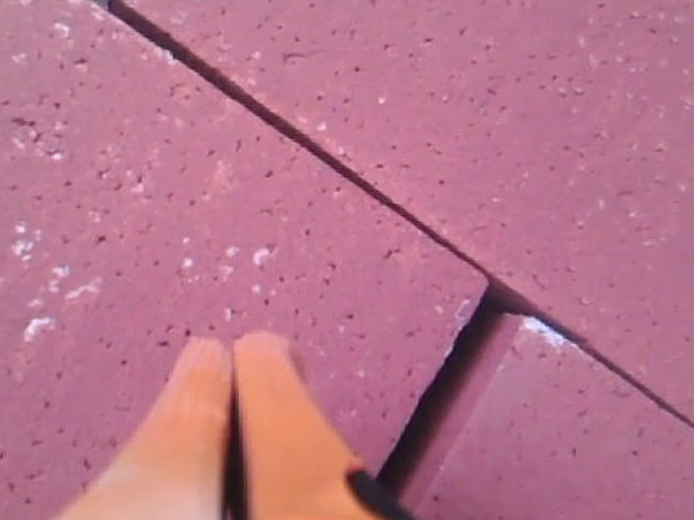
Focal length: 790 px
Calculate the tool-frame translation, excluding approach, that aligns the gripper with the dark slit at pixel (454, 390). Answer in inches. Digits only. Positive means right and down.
2.0, 1.5
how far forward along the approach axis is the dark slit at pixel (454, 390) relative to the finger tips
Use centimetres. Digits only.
5.6
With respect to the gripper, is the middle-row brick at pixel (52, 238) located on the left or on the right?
left
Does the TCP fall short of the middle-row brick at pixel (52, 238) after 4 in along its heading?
no
